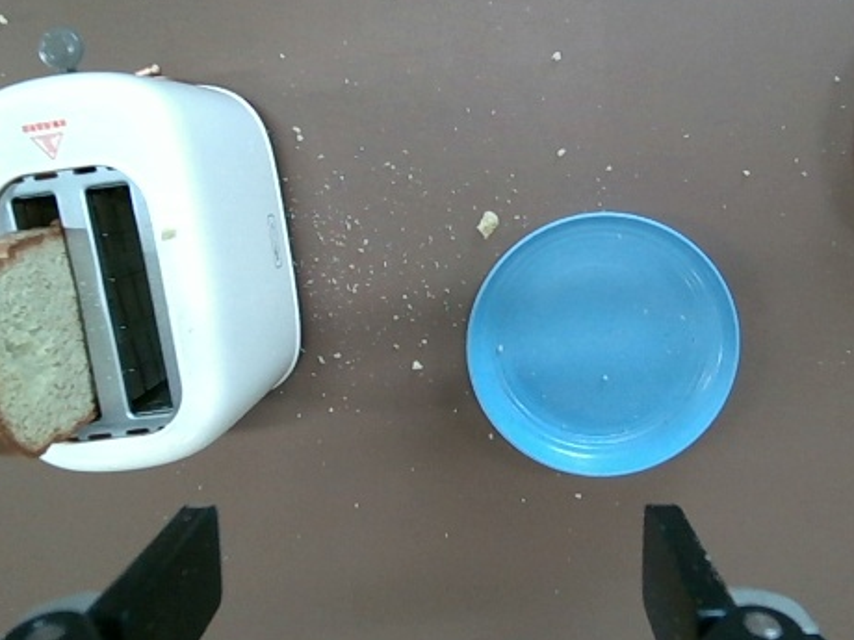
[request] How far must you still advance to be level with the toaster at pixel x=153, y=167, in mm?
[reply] 222 mm more.
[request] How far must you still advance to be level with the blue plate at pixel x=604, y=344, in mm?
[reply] 378 mm more.
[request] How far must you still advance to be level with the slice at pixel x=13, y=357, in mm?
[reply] 178 mm more.
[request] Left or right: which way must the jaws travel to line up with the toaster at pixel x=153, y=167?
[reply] Left.
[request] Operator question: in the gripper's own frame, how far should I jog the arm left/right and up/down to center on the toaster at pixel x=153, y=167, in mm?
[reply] The sideways and vertical offset from the gripper's axis to the toaster at pixel x=153, y=167 is 162 mm to the left and 86 mm up.
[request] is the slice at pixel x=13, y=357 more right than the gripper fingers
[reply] nope
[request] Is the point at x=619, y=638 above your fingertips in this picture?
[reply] Nope.
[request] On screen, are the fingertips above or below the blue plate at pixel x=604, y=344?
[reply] The fingertips appear below the blue plate at pixel x=604, y=344 in the image.
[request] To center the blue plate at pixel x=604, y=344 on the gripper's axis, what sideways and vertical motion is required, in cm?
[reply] The alignment correction needed for the blue plate at pixel x=604, y=344 in the gripper's own frame is 10.4 cm to the right and 4.3 cm down.
